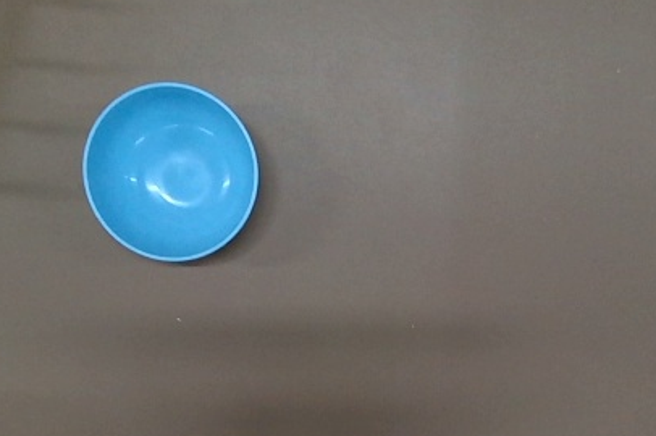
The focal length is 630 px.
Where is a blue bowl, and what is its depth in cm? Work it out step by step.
Position in the image: (172, 171)
Endpoints: (170, 83), (170, 260)
Size in pixels = 260 - 83 = 177 px
Real size ≈ 13.6 cm
Depth = focal length · real size / size in pixels = 630 · 13.6 / 177 = 48.4 cm
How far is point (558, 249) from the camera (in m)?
0.544
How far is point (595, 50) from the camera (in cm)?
51.5
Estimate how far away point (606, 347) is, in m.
0.560
